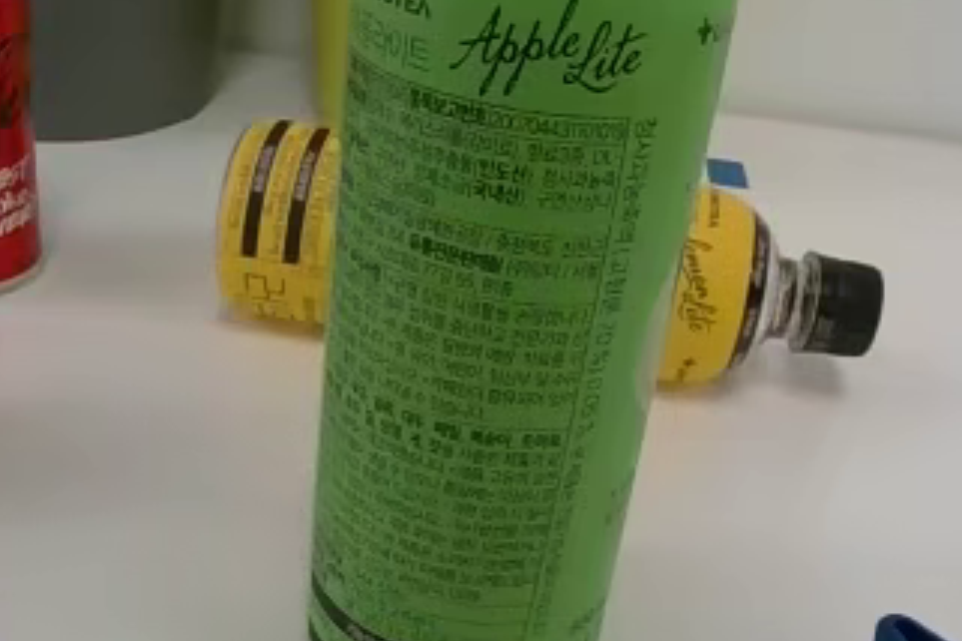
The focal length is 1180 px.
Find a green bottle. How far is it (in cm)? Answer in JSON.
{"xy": [522, 235], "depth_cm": 18.1}
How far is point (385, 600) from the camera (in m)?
0.221
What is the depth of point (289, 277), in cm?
36.2
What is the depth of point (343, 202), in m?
0.202
